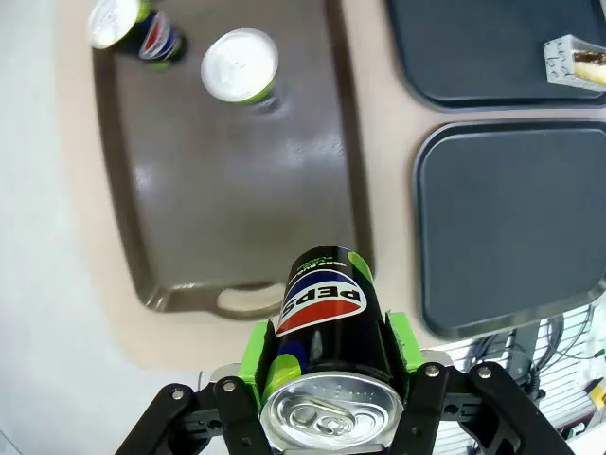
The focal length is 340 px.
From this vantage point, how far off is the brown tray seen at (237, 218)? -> About 377 millimetres.
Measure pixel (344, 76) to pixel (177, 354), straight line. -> About 413 millimetres.
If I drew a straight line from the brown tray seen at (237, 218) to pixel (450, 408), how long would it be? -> About 309 millimetres.
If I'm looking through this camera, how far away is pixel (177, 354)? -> About 440 millimetres.
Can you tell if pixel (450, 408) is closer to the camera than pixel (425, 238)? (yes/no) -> Yes.
